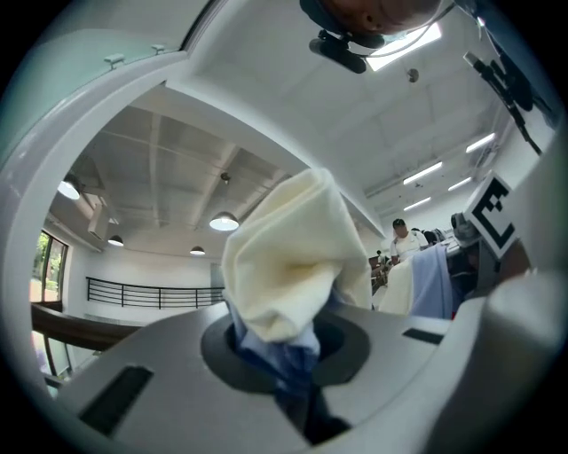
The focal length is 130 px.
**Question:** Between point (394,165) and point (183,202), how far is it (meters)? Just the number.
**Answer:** 6.64

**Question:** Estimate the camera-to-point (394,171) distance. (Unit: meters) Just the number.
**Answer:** 3.41

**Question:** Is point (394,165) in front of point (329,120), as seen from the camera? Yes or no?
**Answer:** no

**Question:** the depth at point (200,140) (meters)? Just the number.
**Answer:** 2.09

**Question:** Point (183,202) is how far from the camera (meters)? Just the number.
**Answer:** 3.62

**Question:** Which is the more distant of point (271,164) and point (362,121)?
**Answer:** point (271,164)

